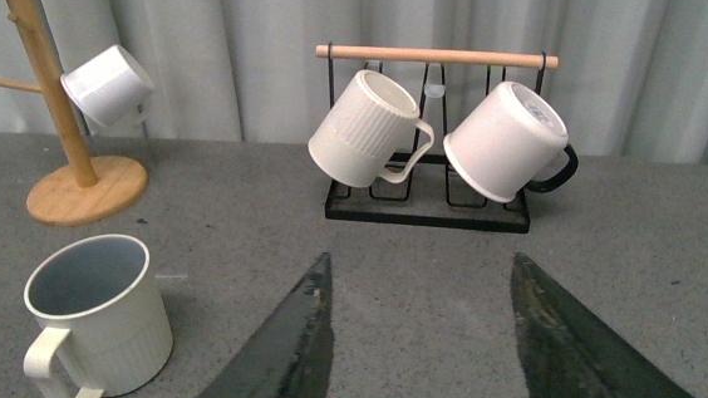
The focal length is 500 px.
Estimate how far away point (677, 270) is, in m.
0.49
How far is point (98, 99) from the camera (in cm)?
52.5
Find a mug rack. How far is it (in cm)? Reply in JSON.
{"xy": [433, 197], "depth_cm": 59.3}
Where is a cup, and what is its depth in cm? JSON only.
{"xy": [84, 332], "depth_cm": 32.8}
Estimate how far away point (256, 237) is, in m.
0.54
